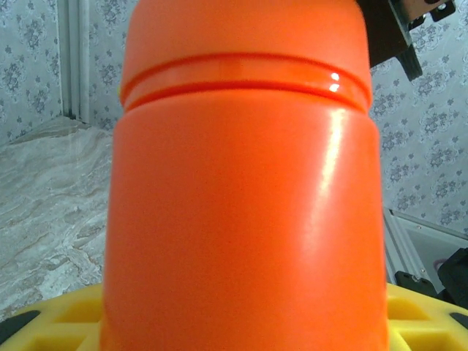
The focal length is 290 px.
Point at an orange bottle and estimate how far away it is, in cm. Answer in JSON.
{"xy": [246, 238], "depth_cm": 4.7}
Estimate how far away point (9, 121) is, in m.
0.521
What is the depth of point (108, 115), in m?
0.690
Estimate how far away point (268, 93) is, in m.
0.049
